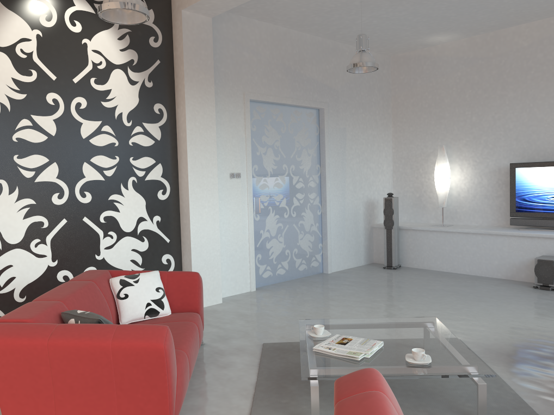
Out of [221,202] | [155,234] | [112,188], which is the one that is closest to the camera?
[112,188]

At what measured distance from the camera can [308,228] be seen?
7.11 metres

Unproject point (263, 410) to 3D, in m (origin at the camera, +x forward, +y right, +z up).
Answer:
(2.97, -0.09, -1.25)

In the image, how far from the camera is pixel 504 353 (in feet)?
12.5

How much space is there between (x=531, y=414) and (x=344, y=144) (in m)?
5.17

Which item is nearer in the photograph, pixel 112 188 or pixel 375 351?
pixel 375 351

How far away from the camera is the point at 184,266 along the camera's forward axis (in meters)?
5.51

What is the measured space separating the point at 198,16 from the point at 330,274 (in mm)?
3974

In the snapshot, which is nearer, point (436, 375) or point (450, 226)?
point (436, 375)

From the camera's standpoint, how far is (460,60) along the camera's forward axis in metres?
7.41

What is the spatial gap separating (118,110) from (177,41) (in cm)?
105

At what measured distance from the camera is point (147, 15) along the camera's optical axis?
3677 mm

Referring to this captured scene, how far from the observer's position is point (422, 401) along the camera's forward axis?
9.91 feet

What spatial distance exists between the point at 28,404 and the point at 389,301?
4.01 m

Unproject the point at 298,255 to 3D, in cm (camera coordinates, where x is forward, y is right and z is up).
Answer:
(698, 31, -69)

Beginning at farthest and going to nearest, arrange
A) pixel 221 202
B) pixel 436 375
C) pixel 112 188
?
pixel 221 202, pixel 112 188, pixel 436 375

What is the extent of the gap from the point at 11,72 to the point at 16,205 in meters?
1.19

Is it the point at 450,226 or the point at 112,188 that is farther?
the point at 450,226

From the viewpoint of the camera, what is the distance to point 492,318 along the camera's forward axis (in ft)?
15.6

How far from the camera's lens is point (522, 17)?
6430 mm

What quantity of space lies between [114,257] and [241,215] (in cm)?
173

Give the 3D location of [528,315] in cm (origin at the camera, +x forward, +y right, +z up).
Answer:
(482, 251, -108)

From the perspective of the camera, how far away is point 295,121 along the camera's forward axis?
22.6 feet
